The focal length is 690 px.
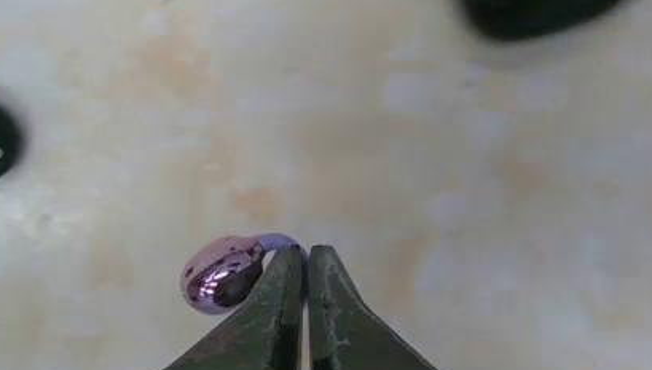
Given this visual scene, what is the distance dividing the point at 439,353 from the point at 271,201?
74 mm

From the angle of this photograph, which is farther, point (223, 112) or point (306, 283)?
point (223, 112)

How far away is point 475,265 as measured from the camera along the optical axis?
0.219m

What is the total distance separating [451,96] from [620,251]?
7.6 centimetres

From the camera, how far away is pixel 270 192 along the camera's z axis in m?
0.208

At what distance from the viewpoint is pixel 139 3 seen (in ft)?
0.634

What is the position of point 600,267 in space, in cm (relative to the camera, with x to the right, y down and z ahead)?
(8.8, 2.6, 22.2)

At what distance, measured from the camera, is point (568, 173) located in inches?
8.46

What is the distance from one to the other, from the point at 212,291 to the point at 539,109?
0.122 metres

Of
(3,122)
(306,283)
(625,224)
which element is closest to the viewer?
(306,283)

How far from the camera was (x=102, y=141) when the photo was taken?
20.1cm

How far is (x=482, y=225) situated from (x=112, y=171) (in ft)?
0.373

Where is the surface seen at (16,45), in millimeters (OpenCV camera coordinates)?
(-87, -39, 193)

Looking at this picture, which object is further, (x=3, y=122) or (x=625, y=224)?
(x=625, y=224)

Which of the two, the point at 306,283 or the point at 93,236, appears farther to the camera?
the point at 93,236

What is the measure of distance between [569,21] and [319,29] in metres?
0.070

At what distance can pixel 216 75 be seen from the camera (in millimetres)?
199

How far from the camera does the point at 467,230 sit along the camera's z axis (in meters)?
0.216

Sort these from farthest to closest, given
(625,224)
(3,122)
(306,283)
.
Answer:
(625,224), (3,122), (306,283)

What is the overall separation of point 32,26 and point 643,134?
185 millimetres

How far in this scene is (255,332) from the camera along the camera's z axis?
0.095 m

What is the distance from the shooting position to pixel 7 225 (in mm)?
203

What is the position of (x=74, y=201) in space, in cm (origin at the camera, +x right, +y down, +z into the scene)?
(-7.4, 0.5, 20.3)
